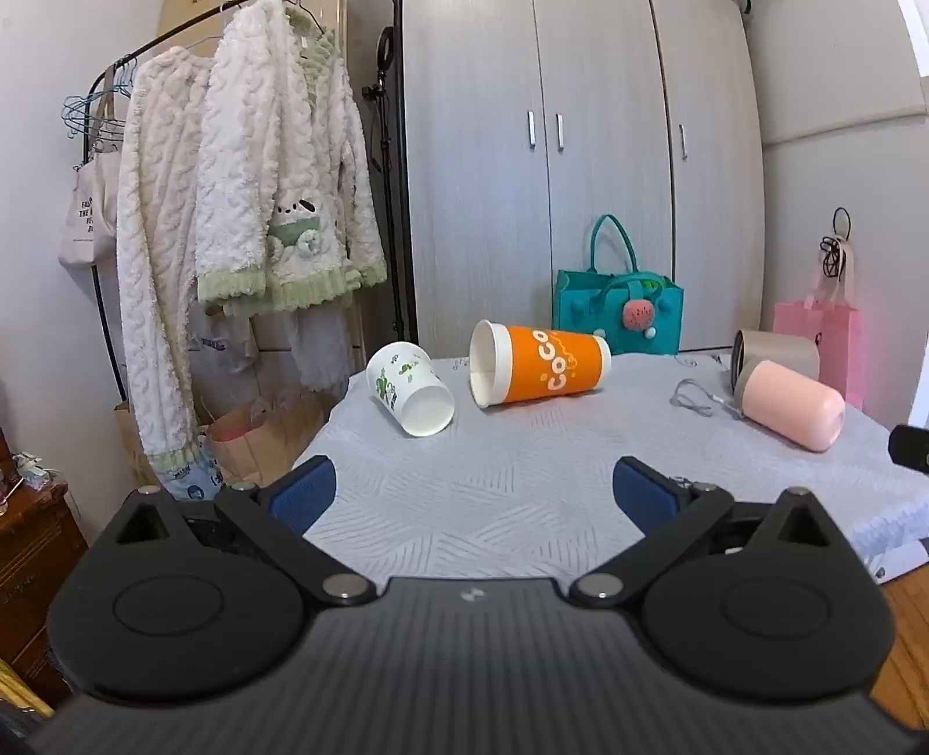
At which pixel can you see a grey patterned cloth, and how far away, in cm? <522, 475>, 32.1cm
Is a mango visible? no
